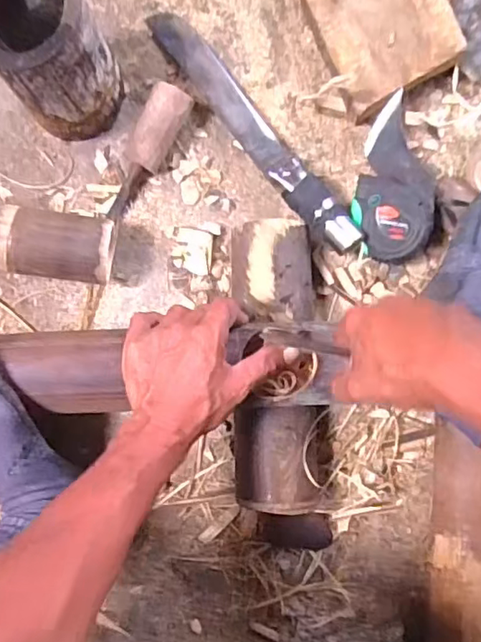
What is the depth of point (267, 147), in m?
0.558
